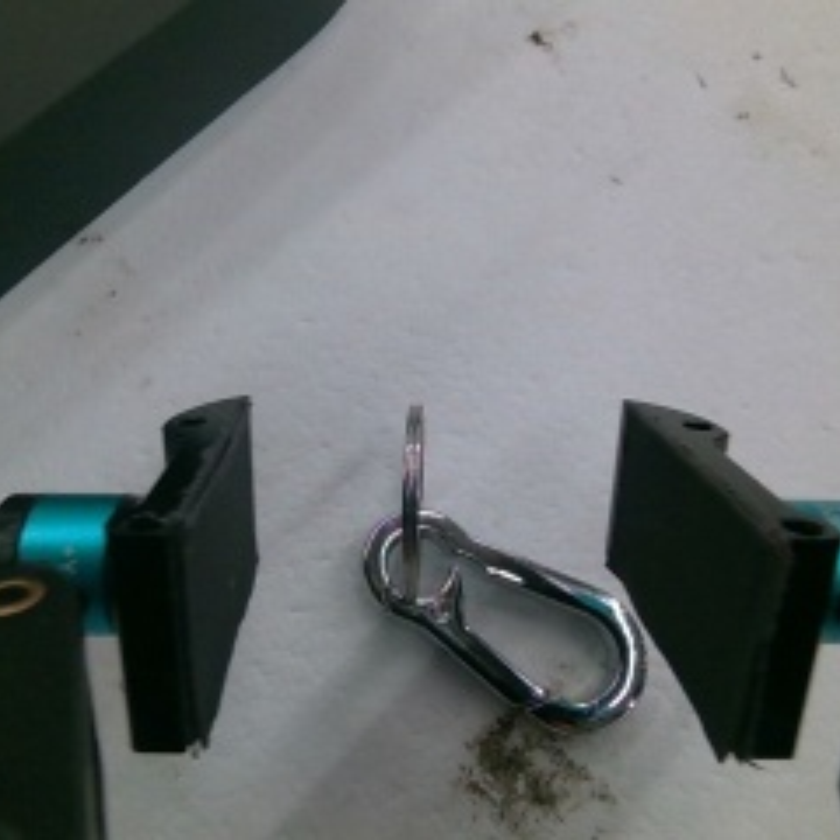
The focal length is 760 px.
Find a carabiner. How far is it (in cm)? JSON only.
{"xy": [435, 610], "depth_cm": 12.3}
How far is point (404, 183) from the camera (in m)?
0.16
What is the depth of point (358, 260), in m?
0.15
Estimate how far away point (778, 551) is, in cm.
6.8
